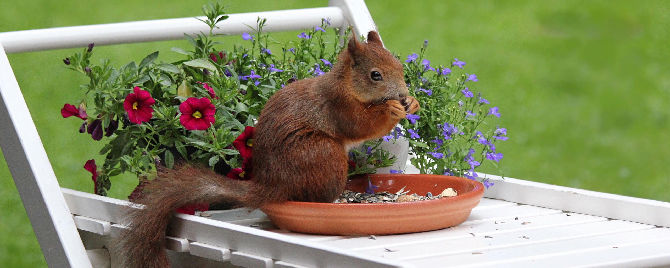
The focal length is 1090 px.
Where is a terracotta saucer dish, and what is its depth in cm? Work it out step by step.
Location: (383, 210)
Edges: (271, 220), (481, 194)
Size in the image = sqrt((481 - 271)^2 + (220 - 194)^2) = 212 px
Physical size: about 21.0 cm
Depth = focal length * physical size / size in the image = 1090 * 21.0 / 212 = 108.0 cm
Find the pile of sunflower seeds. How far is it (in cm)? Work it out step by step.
Location: (382, 197)
Edges: (335, 201), (441, 195)
Size in the image = sqrt((441 - 335)^2 + (201 - 195)^2) = 106 px
Physical size: about 11.4 cm
Depth = focal length * physical size / size in the image = 1090 * 11.4 / 106 = 117.2 cm
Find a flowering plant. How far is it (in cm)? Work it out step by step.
Location: (447, 121)
Edges: (420, 47), (486, 186)
Size in the image = sqrt((486 - 420)^2 + (186 - 47)^2) = 154 px
Physical size: about 17.9 cm
Depth = focal length * physical size / size in the image = 1090 * 17.9 / 154 = 126.7 cm
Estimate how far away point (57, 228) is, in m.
1.114
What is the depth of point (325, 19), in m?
1.444
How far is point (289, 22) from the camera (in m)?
1.417
